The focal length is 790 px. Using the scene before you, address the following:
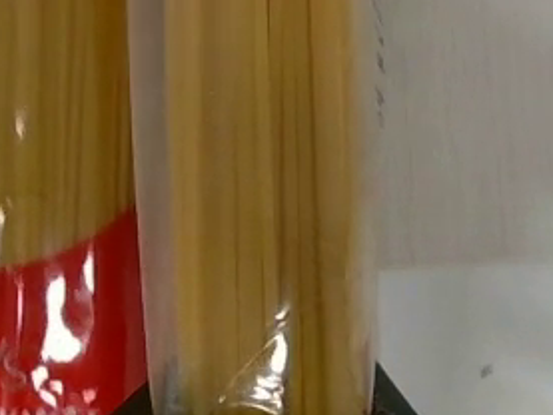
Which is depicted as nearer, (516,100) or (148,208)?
(148,208)

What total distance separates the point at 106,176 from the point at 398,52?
79 millimetres

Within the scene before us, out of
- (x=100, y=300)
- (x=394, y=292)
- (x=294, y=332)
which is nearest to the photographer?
(x=294, y=332)

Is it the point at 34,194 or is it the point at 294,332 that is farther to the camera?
the point at 34,194

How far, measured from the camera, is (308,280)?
0.101m

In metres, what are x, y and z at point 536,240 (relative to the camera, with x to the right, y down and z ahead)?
(0.063, 0.008, 0.189)

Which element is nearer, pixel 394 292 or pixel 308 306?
pixel 308 306

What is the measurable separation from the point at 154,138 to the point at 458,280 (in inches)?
6.61

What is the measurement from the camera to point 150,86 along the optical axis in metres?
0.109

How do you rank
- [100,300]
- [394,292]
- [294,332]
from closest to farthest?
[294,332]
[100,300]
[394,292]

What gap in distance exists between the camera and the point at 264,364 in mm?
100

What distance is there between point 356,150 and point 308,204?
0.010 m

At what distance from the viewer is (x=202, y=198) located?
104 millimetres

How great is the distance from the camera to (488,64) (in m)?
0.198

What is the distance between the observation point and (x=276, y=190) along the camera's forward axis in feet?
0.337

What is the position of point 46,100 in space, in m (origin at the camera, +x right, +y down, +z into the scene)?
(-0.052, -0.024, 0.182)

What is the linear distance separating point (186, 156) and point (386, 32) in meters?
0.112

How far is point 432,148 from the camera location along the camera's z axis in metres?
0.196

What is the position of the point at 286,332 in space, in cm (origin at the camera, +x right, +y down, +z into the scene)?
(0.1, 1.6, 10.0)

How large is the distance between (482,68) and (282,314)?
120 mm

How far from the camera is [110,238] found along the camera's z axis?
0.180m

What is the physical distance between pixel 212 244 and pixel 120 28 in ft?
0.330

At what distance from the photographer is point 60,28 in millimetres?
186
